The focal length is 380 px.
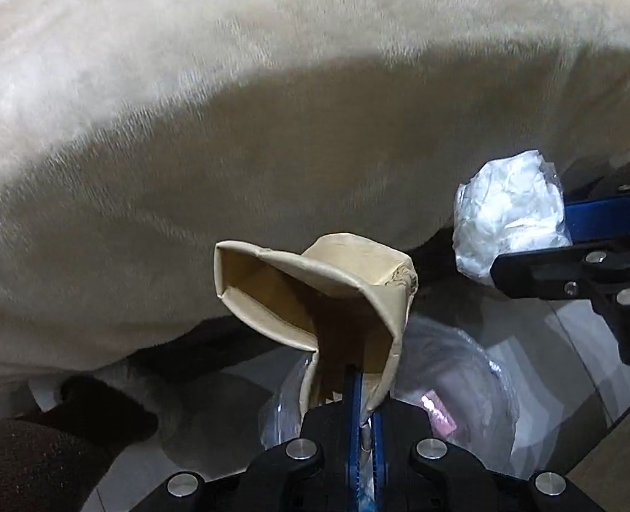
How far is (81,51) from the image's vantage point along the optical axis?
0.115 meters

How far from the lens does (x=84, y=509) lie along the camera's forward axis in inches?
16.81

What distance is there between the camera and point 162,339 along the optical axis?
0.750ft

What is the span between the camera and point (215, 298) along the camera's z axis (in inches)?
8.58

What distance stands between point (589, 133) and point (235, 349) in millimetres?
427

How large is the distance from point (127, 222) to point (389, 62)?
4.87 inches

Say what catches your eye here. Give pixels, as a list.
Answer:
- tan paper bag (315, 296)

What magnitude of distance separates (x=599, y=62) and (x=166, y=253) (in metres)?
0.280

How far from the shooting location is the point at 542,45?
15.2 centimetres

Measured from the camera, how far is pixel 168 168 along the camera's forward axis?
5.30 inches

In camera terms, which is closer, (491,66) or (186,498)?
(186,498)

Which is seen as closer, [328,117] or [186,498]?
[186,498]

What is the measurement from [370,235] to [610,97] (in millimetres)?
217

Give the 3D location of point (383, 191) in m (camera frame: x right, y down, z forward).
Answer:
(0.037, -0.036, 0.202)

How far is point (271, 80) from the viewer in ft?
0.418

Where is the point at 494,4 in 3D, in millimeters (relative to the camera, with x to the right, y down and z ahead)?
(82, -127, 141)

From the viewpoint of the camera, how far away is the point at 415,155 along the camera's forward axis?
0.186 metres

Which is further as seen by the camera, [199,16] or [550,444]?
[550,444]
